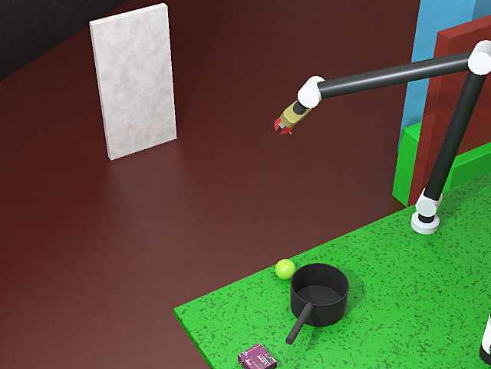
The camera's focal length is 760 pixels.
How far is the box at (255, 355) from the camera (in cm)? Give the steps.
Actual span ≈ 9.1 cm
Edges: (238, 355), (271, 355)
Span in the image = 271 - 238 = 33 px
Distance from the camera = focal length · actual span / span in the image = 760 · 9.1 / 33 = 209.6 cm
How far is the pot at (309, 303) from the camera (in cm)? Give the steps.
Actual span ≈ 16.0 cm
Edges: (290, 302), (345, 307)
Span in the image = √((345 - 290)² + (307 - 302)²) = 55 px
Distance from the camera = focal length · actual span / span in the image = 760 · 16.0 / 55 = 221.1 cm
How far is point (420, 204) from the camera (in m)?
2.468
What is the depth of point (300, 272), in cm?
228.2
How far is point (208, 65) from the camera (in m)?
4.938
